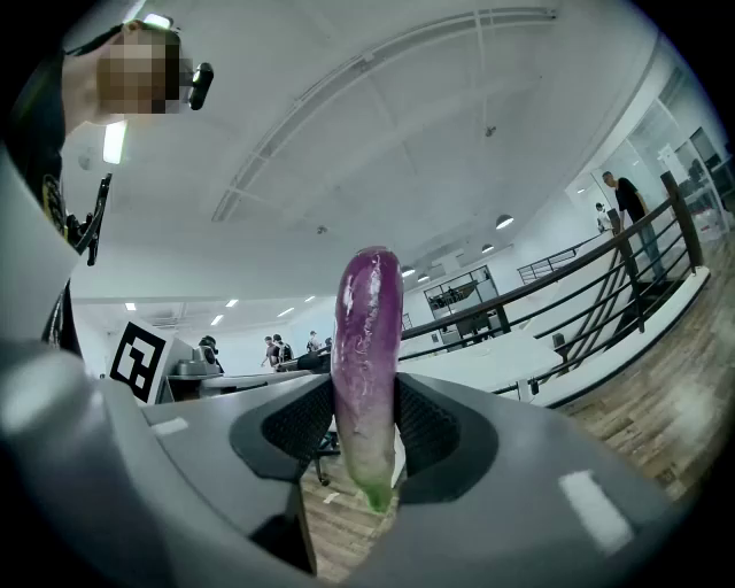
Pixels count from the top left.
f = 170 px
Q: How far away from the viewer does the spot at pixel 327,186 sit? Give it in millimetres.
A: 2779 millimetres or so.
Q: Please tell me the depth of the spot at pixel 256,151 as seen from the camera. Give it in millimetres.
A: 1536 millimetres, roughly.
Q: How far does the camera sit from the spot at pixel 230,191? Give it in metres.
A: It's roughly 1.854 metres from the lens.
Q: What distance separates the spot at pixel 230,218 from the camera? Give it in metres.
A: Somewhere near 2.395 metres.
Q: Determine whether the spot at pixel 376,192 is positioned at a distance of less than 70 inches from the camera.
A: no
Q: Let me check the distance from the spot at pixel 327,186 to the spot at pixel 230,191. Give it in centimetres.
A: 159.6 centimetres
